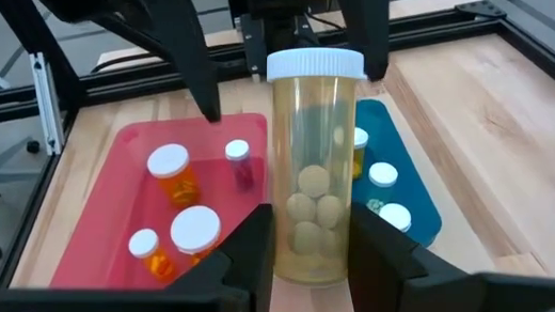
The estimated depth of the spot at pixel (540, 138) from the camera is 0.44 m.
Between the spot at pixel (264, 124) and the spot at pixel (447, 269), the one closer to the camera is the spot at pixel (447, 269).
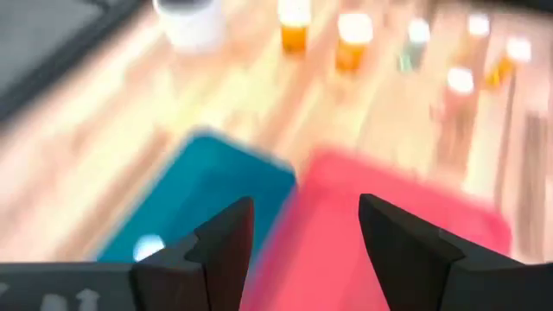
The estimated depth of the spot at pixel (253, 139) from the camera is 0.37 m.
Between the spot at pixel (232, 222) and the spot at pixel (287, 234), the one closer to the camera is the spot at pixel (232, 222).
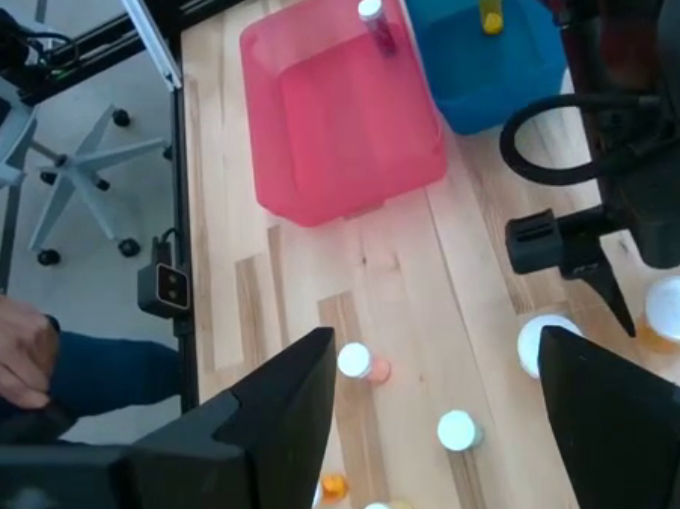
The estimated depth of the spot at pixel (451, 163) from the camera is 0.49 m.
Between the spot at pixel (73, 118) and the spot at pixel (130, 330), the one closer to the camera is the spot at pixel (130, 330).
